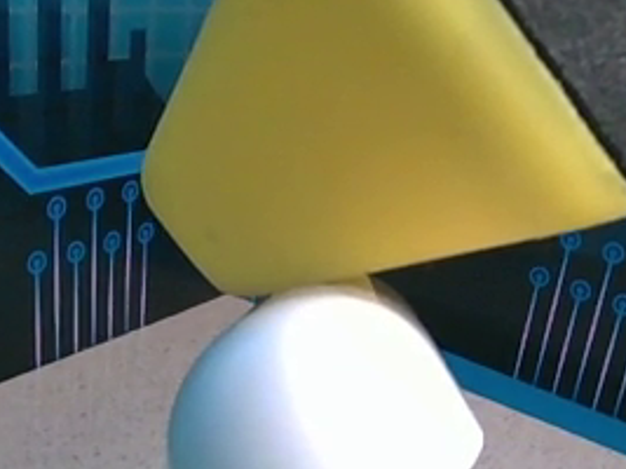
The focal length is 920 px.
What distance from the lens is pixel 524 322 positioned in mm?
781

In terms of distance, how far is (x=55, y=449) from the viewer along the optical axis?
0.601 metres

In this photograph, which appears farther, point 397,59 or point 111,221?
point 111,221

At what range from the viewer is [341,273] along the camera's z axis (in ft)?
0.243

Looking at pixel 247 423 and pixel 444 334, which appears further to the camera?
pixel 444 334

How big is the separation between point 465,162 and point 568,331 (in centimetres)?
72.9

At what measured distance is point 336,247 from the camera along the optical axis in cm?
7.3

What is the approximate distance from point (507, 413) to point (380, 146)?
2.240ft

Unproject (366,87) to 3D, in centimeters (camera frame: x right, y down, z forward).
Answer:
(0.4, -1.0, 6.5)

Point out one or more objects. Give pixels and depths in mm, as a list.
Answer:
- half-raised lid [322, 449]: 53 mm

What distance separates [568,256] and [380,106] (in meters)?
0.711

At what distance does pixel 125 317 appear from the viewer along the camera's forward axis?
2.519 feet

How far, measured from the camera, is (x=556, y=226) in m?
0.062

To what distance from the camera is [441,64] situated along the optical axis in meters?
0.061

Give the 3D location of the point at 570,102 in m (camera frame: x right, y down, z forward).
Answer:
(0.017, -0.009, 0.061)

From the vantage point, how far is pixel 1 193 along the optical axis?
63.5 cm

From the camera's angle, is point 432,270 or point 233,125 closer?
point 233,125
